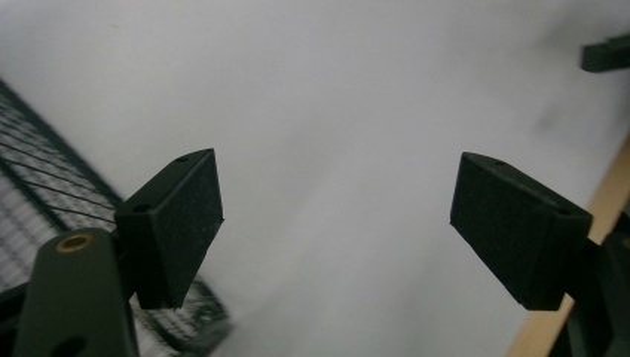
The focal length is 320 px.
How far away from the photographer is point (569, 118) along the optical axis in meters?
0.257

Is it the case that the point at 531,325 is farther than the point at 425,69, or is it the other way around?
the point at 425,69

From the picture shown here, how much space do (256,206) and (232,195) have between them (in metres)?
0.018

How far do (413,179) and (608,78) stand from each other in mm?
203

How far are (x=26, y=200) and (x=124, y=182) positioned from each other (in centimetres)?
6.0

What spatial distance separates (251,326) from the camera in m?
0.195

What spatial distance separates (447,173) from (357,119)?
0.077 m

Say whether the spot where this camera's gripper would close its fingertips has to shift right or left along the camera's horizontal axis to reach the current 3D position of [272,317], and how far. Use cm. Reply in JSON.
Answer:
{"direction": "left", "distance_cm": 3.6}

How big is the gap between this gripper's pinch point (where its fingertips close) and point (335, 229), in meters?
0.109

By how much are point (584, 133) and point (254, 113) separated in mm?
259

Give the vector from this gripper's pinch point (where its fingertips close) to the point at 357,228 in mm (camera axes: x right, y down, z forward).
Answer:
(18, 31, 105)

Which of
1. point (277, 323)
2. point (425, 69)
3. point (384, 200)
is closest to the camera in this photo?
point (277, 323)

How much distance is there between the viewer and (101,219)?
207 mm

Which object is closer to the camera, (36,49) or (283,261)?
(283,261)

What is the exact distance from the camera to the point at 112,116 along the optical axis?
234mm

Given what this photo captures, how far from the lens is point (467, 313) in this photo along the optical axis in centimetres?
20.3

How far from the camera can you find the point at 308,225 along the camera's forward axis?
0.215m

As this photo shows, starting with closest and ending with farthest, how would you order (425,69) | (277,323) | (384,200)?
(277,323), (384,200), (425,69)

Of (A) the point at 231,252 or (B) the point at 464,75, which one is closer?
(A) the point at 231,252

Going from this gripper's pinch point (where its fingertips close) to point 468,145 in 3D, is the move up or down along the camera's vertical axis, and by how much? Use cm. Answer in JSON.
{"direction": "up", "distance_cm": 2.7}

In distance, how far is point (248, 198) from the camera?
8.62 inches

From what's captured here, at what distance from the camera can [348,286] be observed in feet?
0.673

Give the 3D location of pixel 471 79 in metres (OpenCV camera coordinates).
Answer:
(0.128, -0.081, 0.263)

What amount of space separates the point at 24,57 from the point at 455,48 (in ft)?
1.122

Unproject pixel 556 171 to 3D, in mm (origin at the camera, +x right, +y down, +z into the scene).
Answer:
(181, -5, 240)

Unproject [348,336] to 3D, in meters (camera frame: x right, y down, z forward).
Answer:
(0.020, 0.096, 0.196)

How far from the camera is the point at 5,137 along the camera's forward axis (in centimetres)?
21.9
